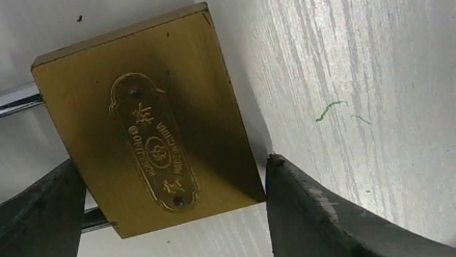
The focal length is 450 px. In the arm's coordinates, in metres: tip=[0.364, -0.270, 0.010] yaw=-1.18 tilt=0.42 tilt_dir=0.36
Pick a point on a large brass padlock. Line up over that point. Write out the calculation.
Large brass padlock: pixel (134, 85)
Where the gripper would land: (173, 165)
Error right in the picture ≈ -0.010 m
Error up in the picture ≈ 0.034 m
Picture right, in the arm's axes = (cos(yaw), sin(yaw)) = (cos(-1.18), sin(-1.18)) = (0.381, -0.925)
Picture up, in the arm's axes = (-sin(yaw), cos(yaw)) = (0.925, 0.381)
Move = error right · picture right + error up · picture up = -0.010 · (0.381, -0.925) + 0.034 · (0.925, 0.381) = (0.028, 0.022) m
New position = tip + move = (0.364, -0.270) + (0.028, 0.022) = (0.392, -0.248) m
Distance to move = √(0.028² + 0.022²) = 0.036 m
Lined up already (within 0.02 m)? 0.036 ≥ 0.02, so no
